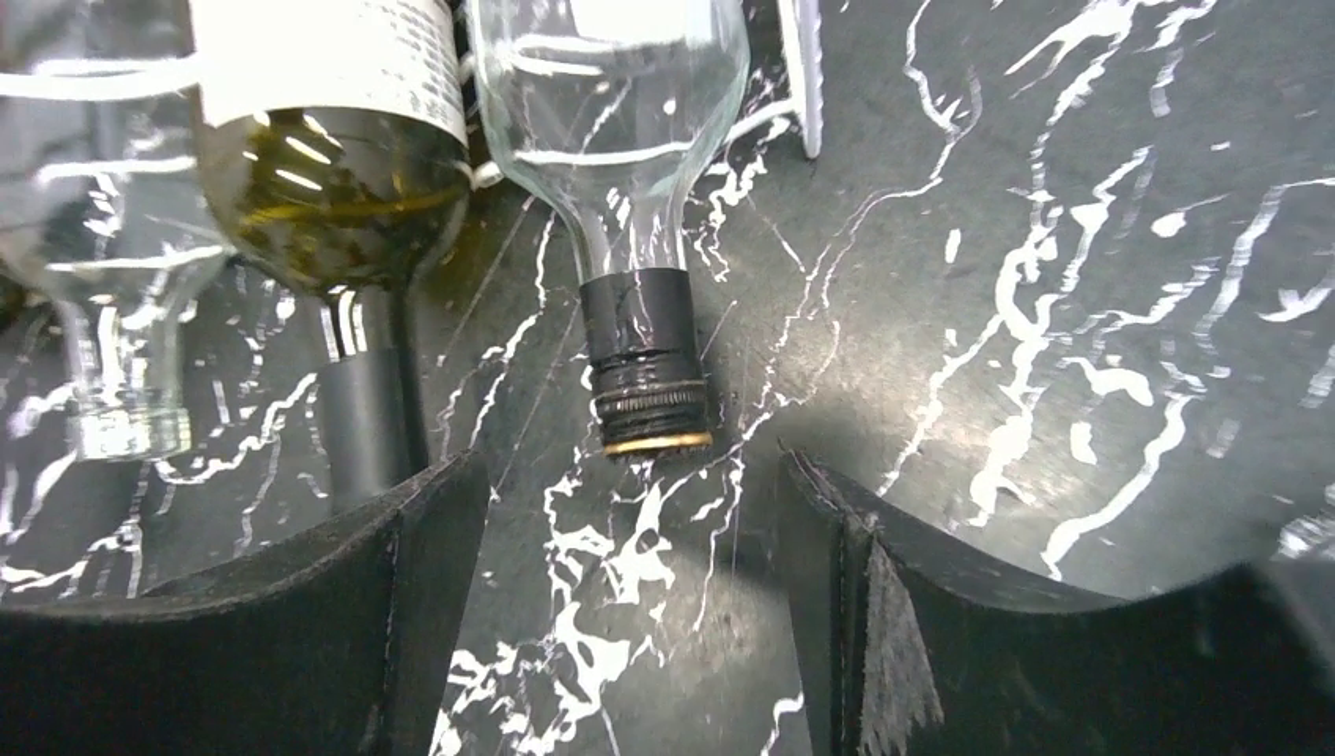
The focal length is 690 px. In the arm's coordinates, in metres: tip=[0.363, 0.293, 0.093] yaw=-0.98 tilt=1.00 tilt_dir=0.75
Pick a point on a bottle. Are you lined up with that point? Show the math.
Bottle: at (610, 74)
Where the gripper would land if it went straight down: (695, 463)
Gap right in the image ≈ -0.009 m
Gap up in the image ≈ 0.099 m
Image right, in the arm's axes = (cos(yaw), sin(yaw)) = (cos(-0.98), sin(-0.98)) = (0.557, -0.830)
Image up, in the arm's axes = (-sin(yaw), cos(yaw)) = (0.830, 0.557)
Move = gap right × image right + gap up × image up = -0.009 × (0.557, -0.830) + 0.099 × (0.830, 0.557) = (0.077, 0.063) m
Goal = tip + move = (0.363, 0.293) + (0.077, 0.063) = (0.440, 0.356) m
Length of the move = √(0.077² + 0.063²) = 0.099 m
Lined up (within 0.02 m)? 0.099 ≥ 0.02, so no
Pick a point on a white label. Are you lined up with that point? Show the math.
White label: at (293, 54)
Where the gripper would land if it went straight down: (695, 463)
Gap right in the image ≈ -0.085 m
Gap up in the image ≈ 0.101 m
Image right, in the arm's axes = (cos(yaw), sin(yaw)) = (cos(-0.98), sin(-0.98)) = (0.557, -0.830)
Image up, in the arm's axes = (-sin(yaw), cos(yaw)) = (0.830, 0.557)
Move = gap right × image right + gap up × image up = -0.085 × (0.557, -0.830) + 0.101 × (0.830, 0.557) = (0.036, 0.127) m
Goal = tip + move = (0.363, 0.293) + (0.036, 0.127) = (0.399, 0.420) m
Length of the move = √(0.036² + 0.127²) = 0.132 m
Lined up (within 0.02 m)? 0.132 ≥ 0.02, so no
